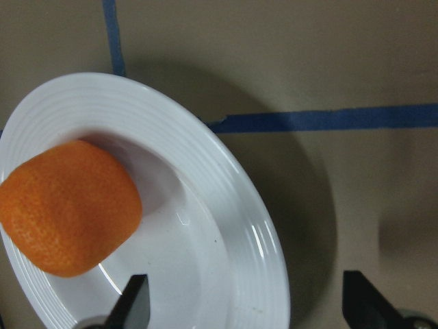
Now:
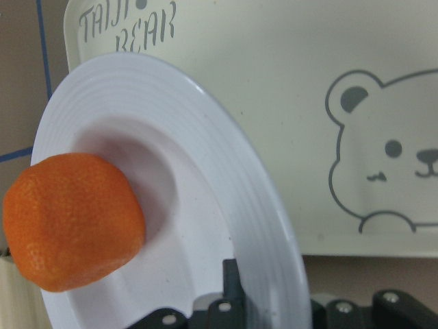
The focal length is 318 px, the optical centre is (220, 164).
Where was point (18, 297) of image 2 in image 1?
out of view
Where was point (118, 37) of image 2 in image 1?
out of view
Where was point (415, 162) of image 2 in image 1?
out of view
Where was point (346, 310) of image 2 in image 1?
on the gripper
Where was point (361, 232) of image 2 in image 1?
out of view
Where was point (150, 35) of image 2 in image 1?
out of view
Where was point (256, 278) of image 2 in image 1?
moved
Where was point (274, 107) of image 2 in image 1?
out of view
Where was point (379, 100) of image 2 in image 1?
out of view
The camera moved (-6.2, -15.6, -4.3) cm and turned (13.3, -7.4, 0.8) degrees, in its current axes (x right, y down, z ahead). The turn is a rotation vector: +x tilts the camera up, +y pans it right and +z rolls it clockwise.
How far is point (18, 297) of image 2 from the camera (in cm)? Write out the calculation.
Same point in image 1: out of view, so can't triangulate
Depth ≈ 43.2 cm
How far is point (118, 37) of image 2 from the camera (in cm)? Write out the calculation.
Same point in image 1: out of view, so can't triangulate
Depth ≈ 30.9 cm
